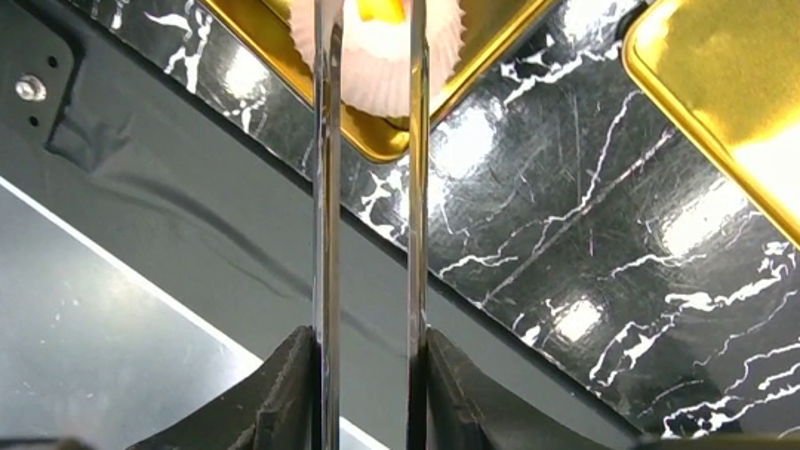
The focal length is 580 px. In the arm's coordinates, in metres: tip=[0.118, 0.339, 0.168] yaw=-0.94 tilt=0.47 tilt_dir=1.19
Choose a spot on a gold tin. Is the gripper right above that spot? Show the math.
Gold tin: at (735, 51)
Going straight down, the gripper lands at: (455, 162)
Error right in the image ≈ 0.110 m
Error up in the image ≈ 0.054 m
Image right, in the arm's axes = (cos(yaw), sin(yaw)) = (cos(-0.94), sin(-0.94)) = (0.590, -0.808)
Image up, in the arm's axes = (-sin(yaw), cos(yaw)) = (0.808, 0.590)
Move = error right × image right + error up × image up = 0.110 × (0.590, -0.808) + 0.054 × (0.808, 0.590) = (0.109, -0.057) m
Goal = tip + move = (0.118, 0.339) + (0.109, -0.057) = (0.227, 0.282) m
Distance to move = √(0.109² + (-0.057)²) = 0.123 m
Lined up (within 0.02 m)? 0.123 ≥ 0.02, so no
